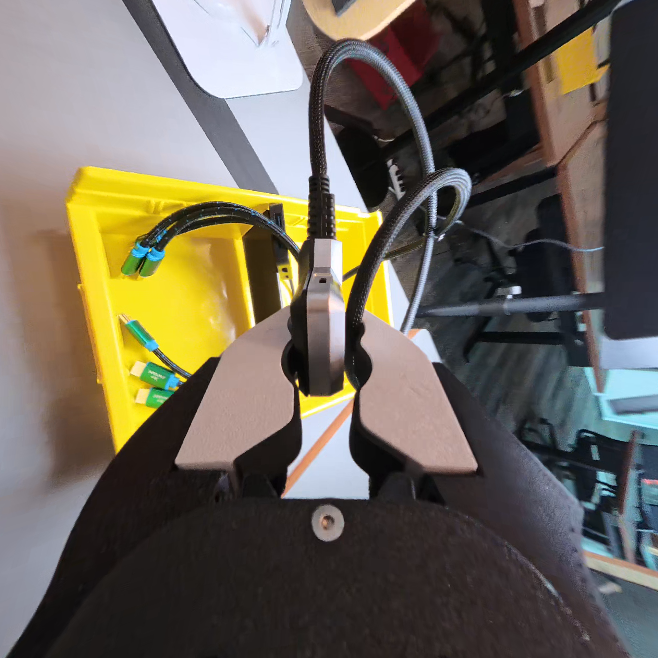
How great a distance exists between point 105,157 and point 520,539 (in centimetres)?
37.9

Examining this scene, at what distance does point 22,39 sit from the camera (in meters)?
0.228

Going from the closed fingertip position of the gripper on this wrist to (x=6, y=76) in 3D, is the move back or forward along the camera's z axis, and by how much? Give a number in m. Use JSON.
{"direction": "forward", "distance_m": 0.078}

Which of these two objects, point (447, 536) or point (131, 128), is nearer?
point (447, 536)

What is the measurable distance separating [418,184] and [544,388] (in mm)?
3944

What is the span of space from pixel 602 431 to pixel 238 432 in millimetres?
6653

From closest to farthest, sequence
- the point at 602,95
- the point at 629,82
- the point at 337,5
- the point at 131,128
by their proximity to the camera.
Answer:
the point at 629,82 < the point at 337,5 < the point at 131,128 < the point at 602,95

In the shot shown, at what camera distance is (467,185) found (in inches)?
5.17

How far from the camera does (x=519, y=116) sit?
1.077m

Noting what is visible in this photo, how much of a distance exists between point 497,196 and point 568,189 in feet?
1.645

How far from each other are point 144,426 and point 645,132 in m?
0.255

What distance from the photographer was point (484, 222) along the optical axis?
227.7cm

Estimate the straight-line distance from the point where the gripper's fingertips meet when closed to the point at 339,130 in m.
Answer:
1.549

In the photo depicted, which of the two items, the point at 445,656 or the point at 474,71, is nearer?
the point at 445,656

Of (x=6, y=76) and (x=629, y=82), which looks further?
(x=6, y=76)

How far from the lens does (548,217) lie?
1217mm

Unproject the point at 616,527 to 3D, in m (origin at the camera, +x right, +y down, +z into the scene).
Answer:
(2.145, 1.482, 2.064)

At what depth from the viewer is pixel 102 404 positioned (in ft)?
0.844

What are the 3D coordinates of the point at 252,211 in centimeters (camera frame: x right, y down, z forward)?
(-6.3, -9.7, 22.8)

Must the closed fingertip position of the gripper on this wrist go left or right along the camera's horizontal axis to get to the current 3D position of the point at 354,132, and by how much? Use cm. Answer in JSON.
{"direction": "right", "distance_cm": 12.4}

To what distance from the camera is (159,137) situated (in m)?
0.287

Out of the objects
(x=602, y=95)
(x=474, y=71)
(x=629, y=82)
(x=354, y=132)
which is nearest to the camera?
(x=629, y=82)

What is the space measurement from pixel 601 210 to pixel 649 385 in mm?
4118

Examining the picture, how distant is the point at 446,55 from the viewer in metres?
1.905

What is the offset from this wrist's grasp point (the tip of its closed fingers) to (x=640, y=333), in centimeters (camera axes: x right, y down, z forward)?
(32.5, 1.3, 14.3)

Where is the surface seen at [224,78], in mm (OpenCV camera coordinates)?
(-122, -293, 323)

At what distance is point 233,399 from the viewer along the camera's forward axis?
78mm
